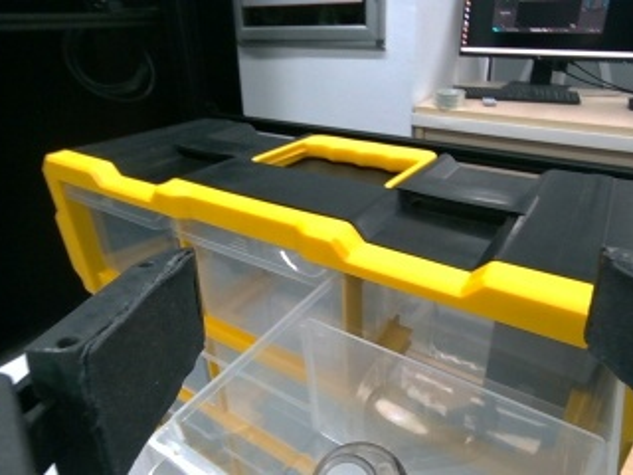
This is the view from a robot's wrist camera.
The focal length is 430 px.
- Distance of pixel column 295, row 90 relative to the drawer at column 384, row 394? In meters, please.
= 1.50
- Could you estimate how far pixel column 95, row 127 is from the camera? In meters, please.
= 1.43
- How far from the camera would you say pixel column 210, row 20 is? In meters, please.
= 1.48
